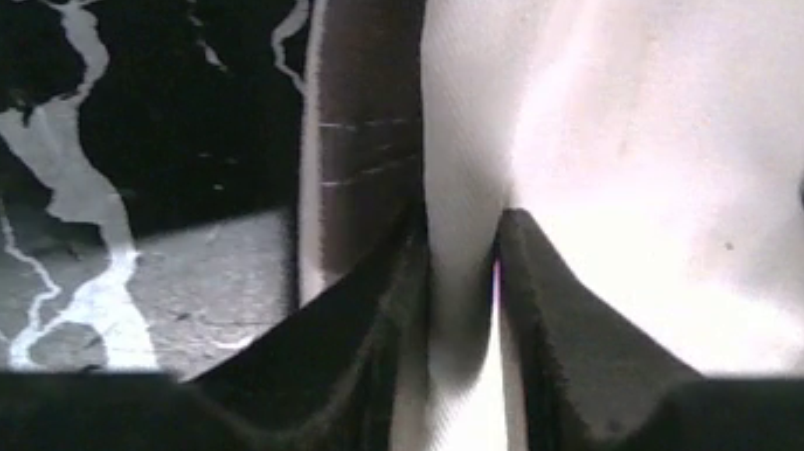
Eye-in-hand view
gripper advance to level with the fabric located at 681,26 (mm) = 29
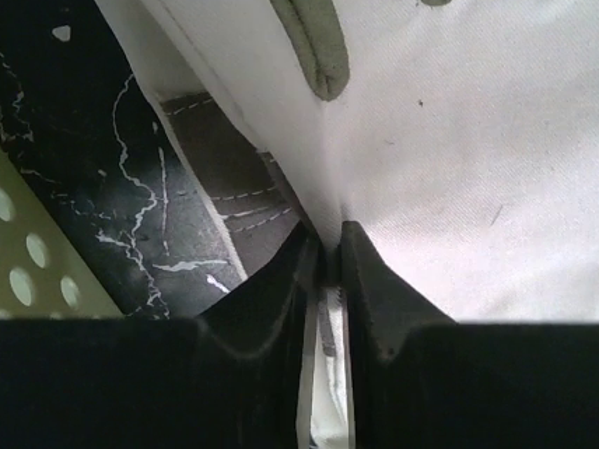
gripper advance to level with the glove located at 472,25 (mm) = 33
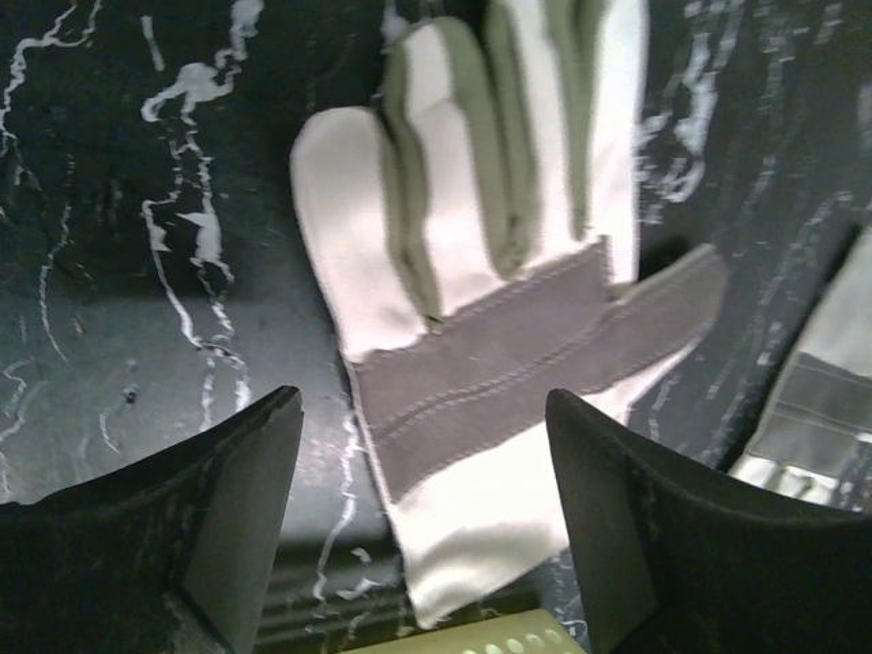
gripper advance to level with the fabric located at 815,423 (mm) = 110
